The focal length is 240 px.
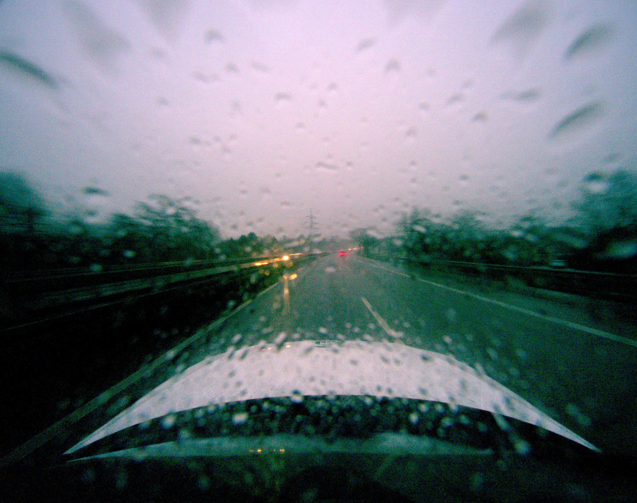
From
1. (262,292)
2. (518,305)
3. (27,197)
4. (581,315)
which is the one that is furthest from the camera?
(27,197)

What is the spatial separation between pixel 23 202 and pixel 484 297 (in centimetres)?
2895

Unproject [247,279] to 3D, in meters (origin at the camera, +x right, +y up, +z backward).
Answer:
(-3.73, -1.44, -11.74)

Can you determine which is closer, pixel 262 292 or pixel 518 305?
pixel 518 305

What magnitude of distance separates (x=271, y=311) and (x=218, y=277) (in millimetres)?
2883

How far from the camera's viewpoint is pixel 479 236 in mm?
25221

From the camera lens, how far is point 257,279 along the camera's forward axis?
13035 millimetres

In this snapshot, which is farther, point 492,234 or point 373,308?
point 492,234

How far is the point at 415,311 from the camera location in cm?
605

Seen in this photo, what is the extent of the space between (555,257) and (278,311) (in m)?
69.6

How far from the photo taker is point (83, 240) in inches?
915

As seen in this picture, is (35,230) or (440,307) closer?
(440,307)

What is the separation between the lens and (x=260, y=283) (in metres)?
11.4

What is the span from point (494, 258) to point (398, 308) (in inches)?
673

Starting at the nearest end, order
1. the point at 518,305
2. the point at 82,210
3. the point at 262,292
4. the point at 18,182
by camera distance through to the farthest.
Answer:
the point at 518,305, the point at 262,292, the point at 18,182, the point at 82,210

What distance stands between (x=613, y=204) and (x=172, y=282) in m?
17.9

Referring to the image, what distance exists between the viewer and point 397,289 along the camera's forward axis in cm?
916

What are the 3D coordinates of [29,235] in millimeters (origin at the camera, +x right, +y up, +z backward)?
(-21018, 1017, -17081)

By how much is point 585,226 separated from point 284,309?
1539 centimetres

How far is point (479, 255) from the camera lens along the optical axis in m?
20.5

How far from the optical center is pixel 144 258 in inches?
1065

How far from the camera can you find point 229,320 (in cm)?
550

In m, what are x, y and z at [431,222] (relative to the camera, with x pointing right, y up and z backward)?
(13.50, 3.38, -29.61)
